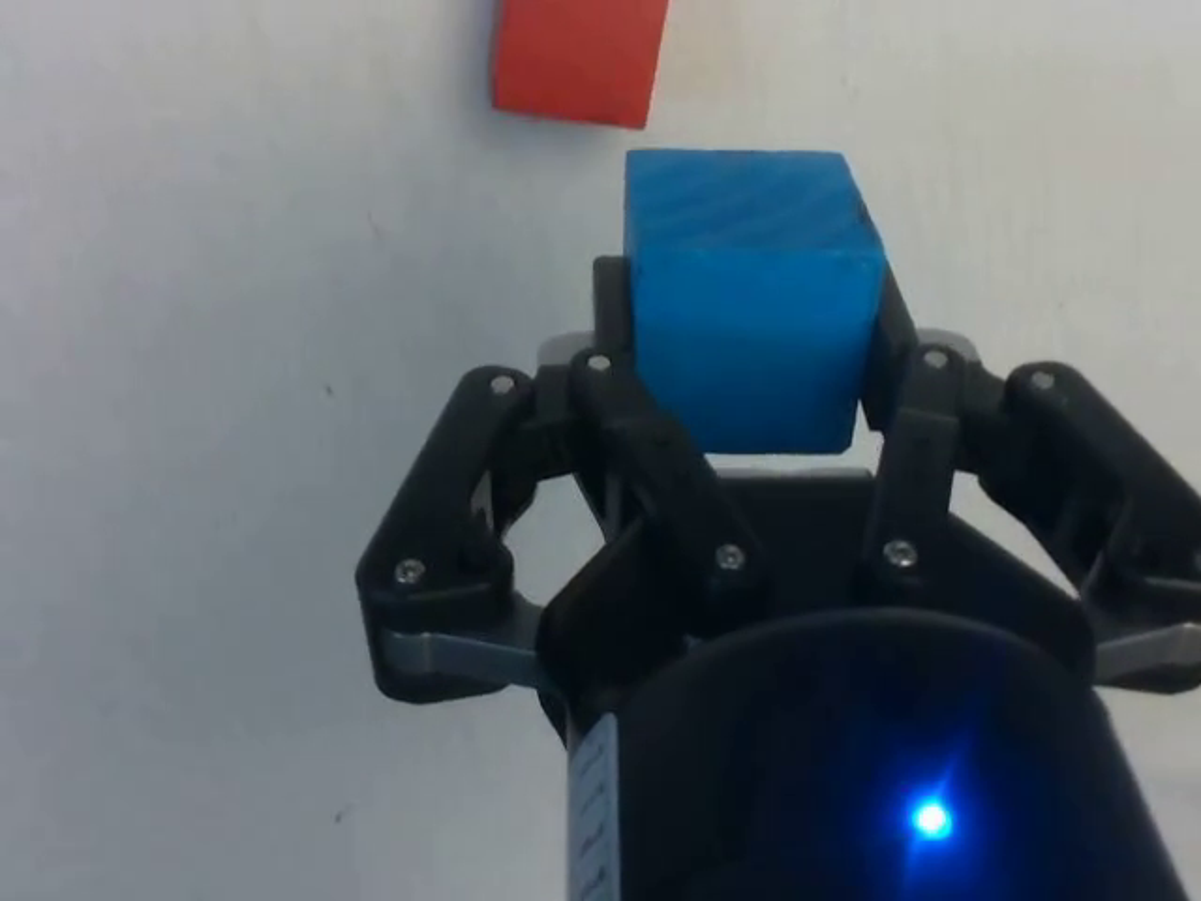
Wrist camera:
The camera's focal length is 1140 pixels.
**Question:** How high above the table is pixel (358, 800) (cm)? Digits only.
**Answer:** 0.0

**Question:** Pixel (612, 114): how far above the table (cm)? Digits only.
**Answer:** 5.0

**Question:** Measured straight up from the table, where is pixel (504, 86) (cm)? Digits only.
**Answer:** 5.0

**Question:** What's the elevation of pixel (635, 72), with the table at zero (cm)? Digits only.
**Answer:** 5.2

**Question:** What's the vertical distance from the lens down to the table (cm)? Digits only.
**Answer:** 41.5

